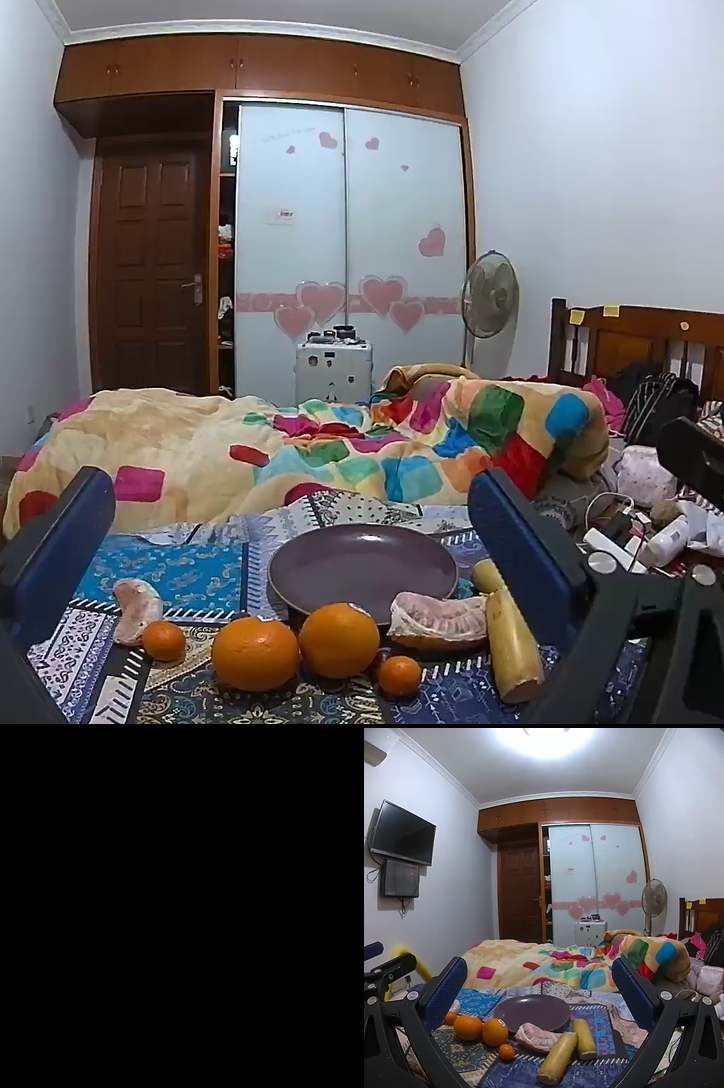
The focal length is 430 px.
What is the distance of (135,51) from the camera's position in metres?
1.729

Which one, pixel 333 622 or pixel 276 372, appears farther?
pixel 276 372

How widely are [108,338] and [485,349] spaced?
8.022 ft

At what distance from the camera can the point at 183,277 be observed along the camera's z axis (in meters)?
2.602

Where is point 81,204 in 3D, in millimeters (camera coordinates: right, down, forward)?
(-1885, -1090, 2309)

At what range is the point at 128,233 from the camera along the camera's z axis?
2452mm

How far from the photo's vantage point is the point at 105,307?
97.47 inches

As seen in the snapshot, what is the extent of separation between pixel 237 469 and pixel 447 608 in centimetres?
52.2

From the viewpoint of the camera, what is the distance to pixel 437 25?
1.959m

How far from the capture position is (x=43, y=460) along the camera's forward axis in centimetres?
64.4

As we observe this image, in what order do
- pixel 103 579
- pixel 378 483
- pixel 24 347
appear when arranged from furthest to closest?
pixel 24 347 > pixel 378 483 > pixel 103 579

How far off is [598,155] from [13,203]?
2.667m

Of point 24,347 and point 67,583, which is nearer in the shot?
point 67,583

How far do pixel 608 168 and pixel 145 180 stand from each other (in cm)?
273.1

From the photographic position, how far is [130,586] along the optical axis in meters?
0.331

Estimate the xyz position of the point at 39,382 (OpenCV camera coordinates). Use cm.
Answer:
(-175.1, 12.6, 183.9)

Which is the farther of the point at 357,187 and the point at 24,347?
the point at 357,187

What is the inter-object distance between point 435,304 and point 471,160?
37.60 inches

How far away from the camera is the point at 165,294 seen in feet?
8.472

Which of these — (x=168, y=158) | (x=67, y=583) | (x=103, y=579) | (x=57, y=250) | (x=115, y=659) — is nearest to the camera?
(x=67, y=583)

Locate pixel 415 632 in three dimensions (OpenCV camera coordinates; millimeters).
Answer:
(52, 218, 294)

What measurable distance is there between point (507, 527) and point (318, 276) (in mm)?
2265

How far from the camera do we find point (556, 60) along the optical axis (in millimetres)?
1494
